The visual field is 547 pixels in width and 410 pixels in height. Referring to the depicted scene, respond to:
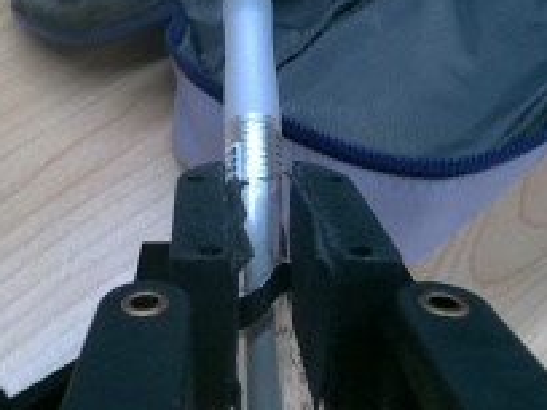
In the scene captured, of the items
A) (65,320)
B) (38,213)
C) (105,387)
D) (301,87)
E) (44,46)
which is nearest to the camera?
(105,387)

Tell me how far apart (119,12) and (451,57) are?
0.406 ft

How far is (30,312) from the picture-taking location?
0.530ft

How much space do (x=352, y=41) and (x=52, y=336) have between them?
0.151 metres

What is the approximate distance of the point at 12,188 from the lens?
186 mm

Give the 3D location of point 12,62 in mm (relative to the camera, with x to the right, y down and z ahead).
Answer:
(-107, -58, 223)

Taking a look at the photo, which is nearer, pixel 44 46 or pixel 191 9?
pixel 191 9

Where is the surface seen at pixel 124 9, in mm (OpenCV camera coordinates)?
(-51, -68, 193)

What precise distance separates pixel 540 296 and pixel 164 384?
151mm

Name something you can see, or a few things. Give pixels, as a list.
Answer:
- pen (250, 71)

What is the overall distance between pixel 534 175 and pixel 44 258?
0.163 metres

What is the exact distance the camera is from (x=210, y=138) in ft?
0.572

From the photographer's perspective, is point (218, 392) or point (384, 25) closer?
point (218, 392)

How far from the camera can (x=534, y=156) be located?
161 mm

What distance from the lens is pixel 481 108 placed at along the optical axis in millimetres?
208

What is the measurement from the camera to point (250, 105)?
0.374ft

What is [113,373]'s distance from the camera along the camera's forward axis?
0.188 feet

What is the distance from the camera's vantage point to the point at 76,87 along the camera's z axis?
21.7 centimetres
